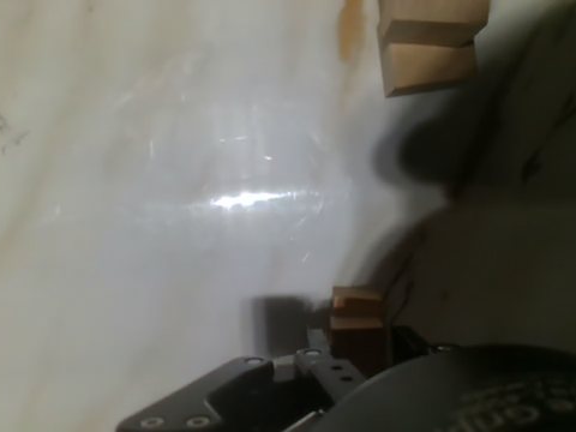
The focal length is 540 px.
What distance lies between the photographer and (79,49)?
0.771 ft

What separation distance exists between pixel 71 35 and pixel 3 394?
0.17 meters

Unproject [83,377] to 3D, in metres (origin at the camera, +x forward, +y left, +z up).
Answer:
(0.248, 0.095, -0.075)

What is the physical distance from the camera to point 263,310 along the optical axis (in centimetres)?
24.2

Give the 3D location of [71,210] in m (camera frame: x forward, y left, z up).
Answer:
(0.242, 0.098, 0.002)

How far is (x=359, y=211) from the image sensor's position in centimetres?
23.7

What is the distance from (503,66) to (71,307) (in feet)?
0.71

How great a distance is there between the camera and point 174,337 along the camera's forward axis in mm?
245

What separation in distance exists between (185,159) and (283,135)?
0.146 feet

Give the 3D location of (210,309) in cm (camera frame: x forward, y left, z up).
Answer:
(24.3, 3.5, -4.2)

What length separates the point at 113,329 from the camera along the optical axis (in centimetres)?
24.5

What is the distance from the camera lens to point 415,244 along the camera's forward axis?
237 millimetres

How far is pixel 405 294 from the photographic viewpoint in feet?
0.79

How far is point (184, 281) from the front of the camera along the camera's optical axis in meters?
0.24

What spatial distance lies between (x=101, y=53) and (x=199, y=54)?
1.71 inches

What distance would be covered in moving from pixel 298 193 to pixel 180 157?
54 millimetres

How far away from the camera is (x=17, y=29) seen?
23.5 centimetres

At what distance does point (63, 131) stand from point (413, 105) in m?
0.15
